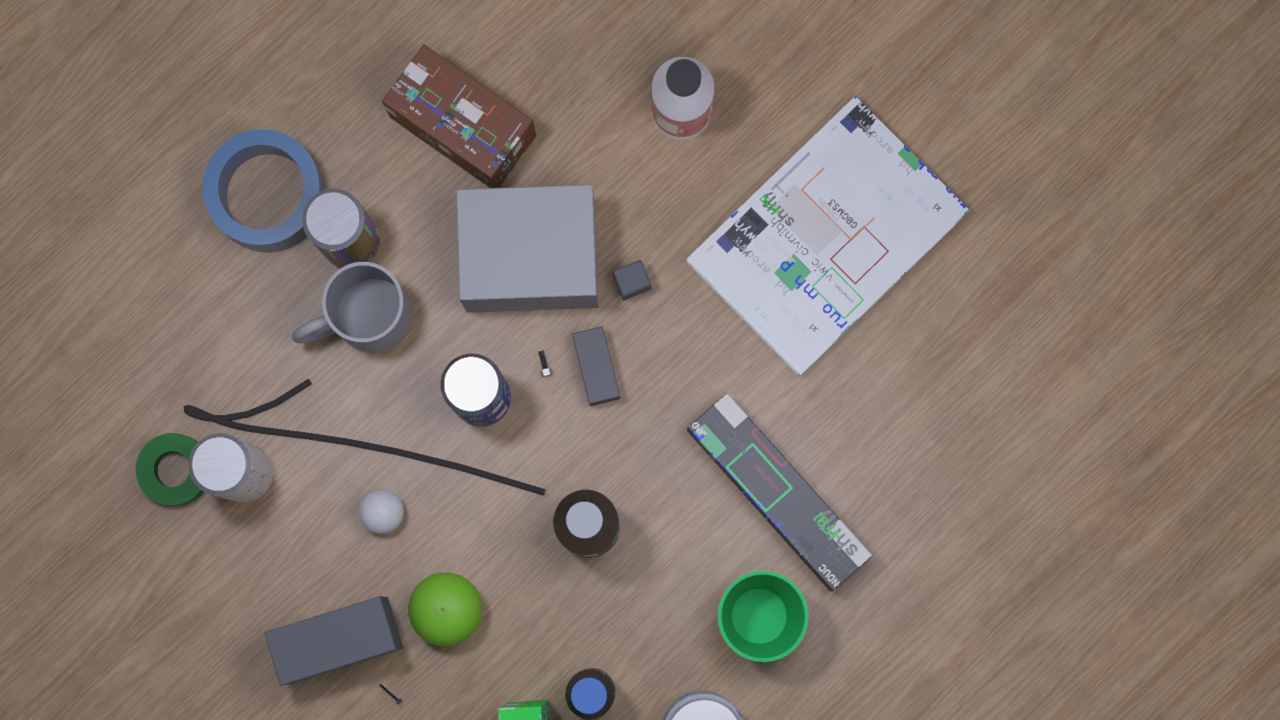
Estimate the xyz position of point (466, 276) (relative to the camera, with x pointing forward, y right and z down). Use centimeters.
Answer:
(219.5, -15.0, -7.2)

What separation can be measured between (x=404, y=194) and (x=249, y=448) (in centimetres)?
28.9

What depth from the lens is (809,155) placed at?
228.1 cm

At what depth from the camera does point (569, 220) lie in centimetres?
219.9

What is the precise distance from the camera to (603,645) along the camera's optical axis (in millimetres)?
2255

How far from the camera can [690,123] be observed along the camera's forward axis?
2226 millimetres

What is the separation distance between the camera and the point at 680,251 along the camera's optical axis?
229.0 cm

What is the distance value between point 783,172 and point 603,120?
17.1 cm

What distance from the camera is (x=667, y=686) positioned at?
2.251 meters

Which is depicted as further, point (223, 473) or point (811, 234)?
point (811, 234)

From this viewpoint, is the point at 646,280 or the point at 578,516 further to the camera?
the point at 646,280

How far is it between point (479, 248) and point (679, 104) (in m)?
0.213

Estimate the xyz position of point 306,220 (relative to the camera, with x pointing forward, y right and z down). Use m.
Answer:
(2.158, -0.284, -0.119)

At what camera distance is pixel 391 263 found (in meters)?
2.289

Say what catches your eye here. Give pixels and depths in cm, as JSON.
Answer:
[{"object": "book", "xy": [827, 236], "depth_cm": 227.3}, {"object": "ball", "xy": [381, 511], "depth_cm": 222.7}]

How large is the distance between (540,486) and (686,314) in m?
0.203

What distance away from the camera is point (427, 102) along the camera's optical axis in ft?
7.307
